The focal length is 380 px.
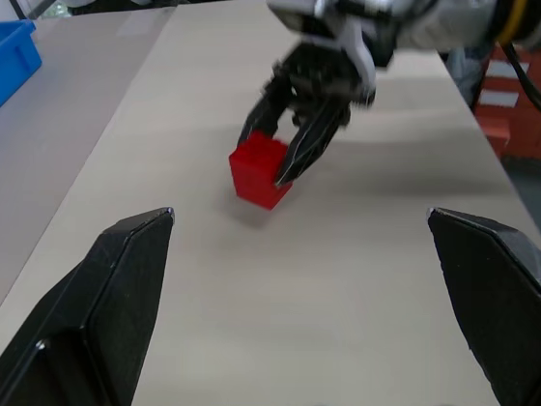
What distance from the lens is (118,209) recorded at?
0.321 m

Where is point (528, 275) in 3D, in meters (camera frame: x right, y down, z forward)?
(0.045, 0.013, 0.066)

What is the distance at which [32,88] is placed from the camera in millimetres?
508

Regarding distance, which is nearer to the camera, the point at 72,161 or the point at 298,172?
the point at 298,172

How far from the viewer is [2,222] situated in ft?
1.071

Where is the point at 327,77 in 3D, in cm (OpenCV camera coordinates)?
(3.8, -8.5, 25.9)

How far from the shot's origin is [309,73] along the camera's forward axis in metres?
0.265

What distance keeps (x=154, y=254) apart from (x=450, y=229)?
0.068m

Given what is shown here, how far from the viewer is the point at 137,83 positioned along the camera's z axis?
482 mm

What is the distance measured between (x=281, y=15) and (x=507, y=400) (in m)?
0.233

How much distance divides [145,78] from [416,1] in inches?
14.21

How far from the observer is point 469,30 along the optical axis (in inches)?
11.06

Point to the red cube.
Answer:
(260, 168)

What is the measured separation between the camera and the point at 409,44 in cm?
29.6

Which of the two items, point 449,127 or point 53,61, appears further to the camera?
point 53,61

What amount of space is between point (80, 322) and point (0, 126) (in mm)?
498

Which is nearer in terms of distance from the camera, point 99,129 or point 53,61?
point 99,129

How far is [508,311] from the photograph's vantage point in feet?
0.230
